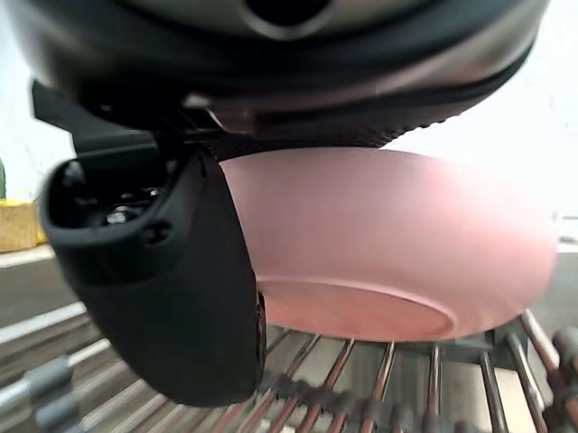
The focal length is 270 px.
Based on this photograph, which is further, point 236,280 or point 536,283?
point 536,283

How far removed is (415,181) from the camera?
0.079 meters

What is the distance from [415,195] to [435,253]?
0.065ft

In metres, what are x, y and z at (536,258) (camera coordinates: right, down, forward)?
(0.078, 0.012, 0.088)

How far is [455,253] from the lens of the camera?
85 mm

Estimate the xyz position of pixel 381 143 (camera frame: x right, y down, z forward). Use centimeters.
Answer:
(2.4, -2.1, 7.6)

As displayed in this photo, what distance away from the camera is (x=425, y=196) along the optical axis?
0.080 m

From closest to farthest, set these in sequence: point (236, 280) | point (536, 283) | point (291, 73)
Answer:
1. point (291, 73)
2. point (236, 280)
3. point (536, 283)

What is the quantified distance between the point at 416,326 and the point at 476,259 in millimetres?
50

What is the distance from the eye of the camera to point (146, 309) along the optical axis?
5.4cm

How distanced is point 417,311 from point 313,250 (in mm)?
54

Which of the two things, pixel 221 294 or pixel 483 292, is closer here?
pixel 221 294

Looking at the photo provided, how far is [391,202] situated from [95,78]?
74mm

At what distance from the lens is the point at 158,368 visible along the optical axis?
6.4 cm

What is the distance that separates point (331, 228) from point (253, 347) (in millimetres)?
41

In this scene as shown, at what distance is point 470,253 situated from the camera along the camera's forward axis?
8.5 centimetres

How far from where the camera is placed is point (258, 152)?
0.078 metres

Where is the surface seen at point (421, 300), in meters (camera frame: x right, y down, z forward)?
(0.043, 0.027, 0.092)

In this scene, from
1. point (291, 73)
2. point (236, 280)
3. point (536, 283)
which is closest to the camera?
point (291, 73)

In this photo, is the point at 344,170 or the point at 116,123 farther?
the point at 344,170

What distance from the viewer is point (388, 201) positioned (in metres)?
0.081

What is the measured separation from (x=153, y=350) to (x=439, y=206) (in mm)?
83

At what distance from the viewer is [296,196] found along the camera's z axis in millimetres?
82
